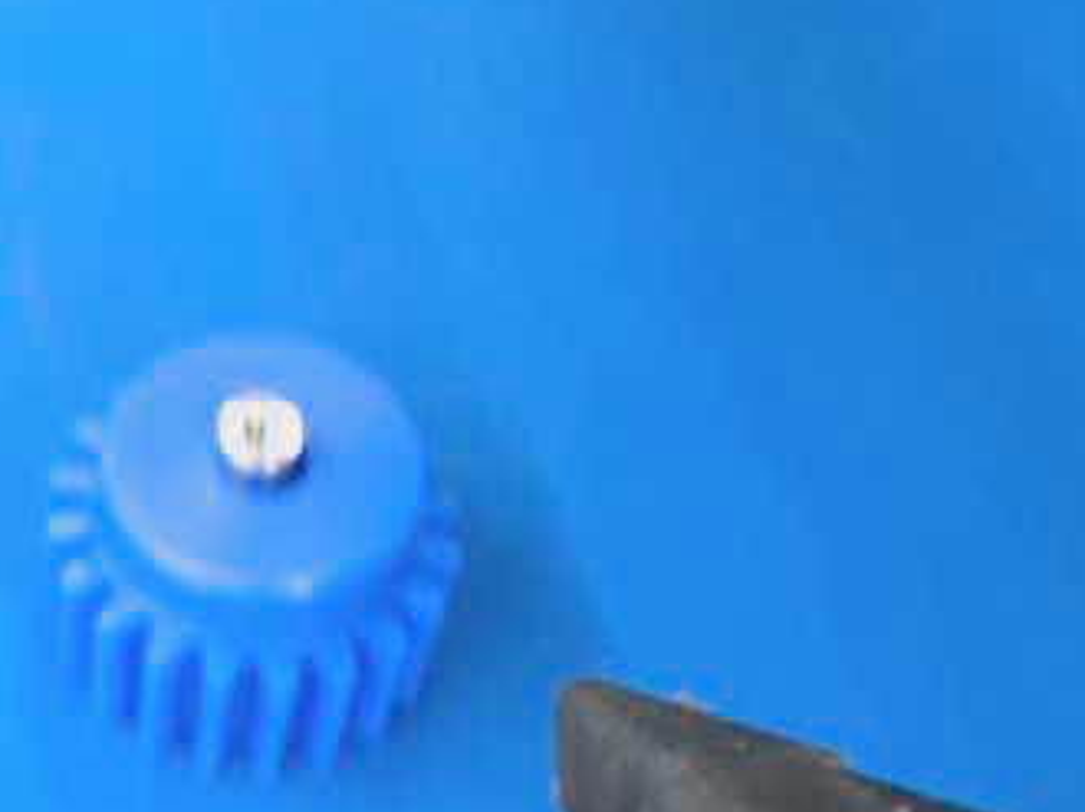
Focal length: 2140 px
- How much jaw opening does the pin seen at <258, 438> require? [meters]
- Best guess: 0.014 m.
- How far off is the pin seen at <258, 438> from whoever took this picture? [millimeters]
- The depth is 313 mm.
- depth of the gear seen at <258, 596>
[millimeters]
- It's 305 mm away.
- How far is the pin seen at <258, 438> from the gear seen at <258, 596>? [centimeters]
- Around 2.5 cm.
